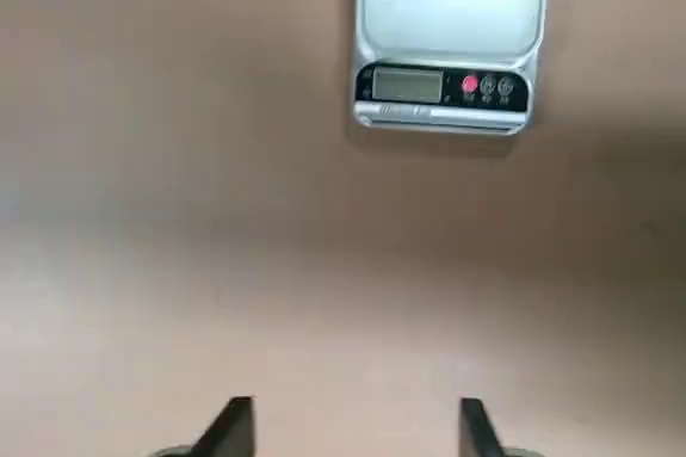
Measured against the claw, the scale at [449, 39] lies right.
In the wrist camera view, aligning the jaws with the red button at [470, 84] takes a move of 7.4 cm to the right and 16.8 cm up.
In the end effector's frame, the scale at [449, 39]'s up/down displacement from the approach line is 19.6 cm up.
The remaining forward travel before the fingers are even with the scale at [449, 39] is 22.4 cm.
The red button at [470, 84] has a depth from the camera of 37.4 cm.
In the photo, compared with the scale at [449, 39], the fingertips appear lower.
